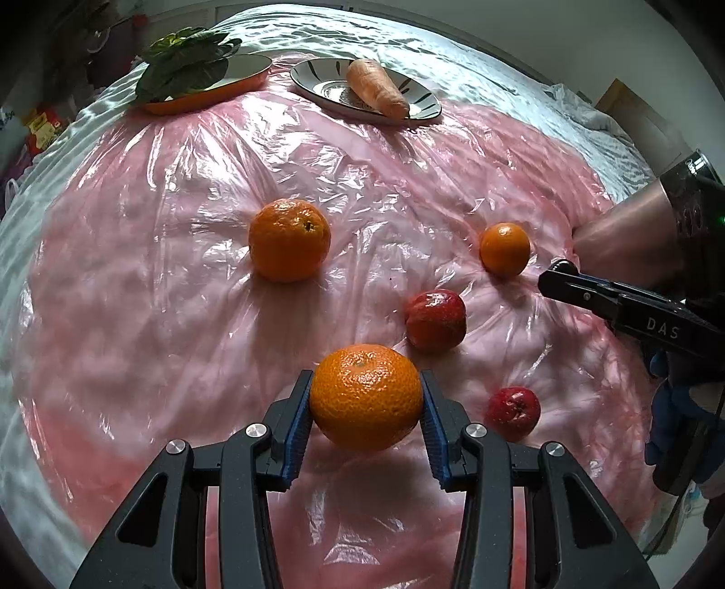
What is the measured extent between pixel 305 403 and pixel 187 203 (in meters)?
0.136

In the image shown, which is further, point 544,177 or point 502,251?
point 544,177

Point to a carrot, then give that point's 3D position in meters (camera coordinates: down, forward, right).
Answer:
(377, 87), at (-0.219, 0.216, 0.013)

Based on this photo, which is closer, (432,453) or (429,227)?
(432,453)

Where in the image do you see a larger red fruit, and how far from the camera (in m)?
(435, 320), 0.137 m

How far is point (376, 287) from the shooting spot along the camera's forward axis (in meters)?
0.157

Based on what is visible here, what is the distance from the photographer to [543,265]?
20.6 cm

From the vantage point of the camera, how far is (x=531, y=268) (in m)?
0.201

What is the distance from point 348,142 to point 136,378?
8.53 inches

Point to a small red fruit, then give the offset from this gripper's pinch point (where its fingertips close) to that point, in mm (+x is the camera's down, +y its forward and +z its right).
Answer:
[513, 407], offset (19, -5, 80)

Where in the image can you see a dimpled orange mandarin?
[366, 397]

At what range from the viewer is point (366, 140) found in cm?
20.5

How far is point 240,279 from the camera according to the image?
0.135m

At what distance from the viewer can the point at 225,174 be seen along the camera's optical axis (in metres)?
0.151

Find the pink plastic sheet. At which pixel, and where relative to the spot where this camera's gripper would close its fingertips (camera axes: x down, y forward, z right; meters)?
(181, 272), offset (-0.052, -0.008, -0.096)

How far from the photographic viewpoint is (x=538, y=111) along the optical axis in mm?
513

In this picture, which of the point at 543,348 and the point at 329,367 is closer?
the point at 329,367

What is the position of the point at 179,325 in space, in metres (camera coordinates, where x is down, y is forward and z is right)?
(0.009, 0.114, -0.090)

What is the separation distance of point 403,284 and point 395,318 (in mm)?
22

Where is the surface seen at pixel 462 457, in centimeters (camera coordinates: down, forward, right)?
(4.5, 6.9, 2.9)

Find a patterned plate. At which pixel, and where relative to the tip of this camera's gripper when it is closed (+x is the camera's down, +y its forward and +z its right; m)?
(317, 84), offset (-0.309, 0.131, -0.058)

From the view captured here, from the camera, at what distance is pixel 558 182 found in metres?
0.295

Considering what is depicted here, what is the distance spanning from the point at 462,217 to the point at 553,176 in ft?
0.804
